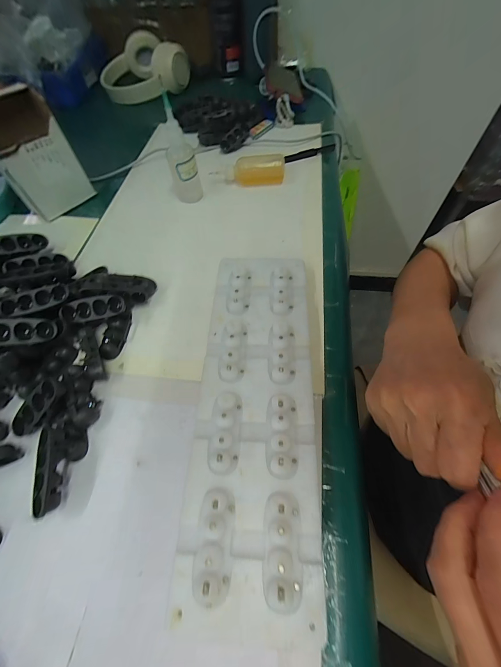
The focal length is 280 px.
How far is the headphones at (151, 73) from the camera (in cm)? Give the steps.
Endpoints: (100, 75), (190, 75)
True size ≈ 19.1 cm
Apparent size = 190 − 100 = 90 px
Depth = focal length × true size / apparent size = 280 × 19.1 / 90 = 59.4 cm
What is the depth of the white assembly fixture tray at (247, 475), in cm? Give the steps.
Endpoints: (249, 259), (247, 643)
True size ≈ 34.4 cm
Apparent size = √((249 − 247)² + (643 − 259)²) = 384 px
Depth = focal length × true size / apparent size = 280 × 34.4 / 384 = 25.1 cm
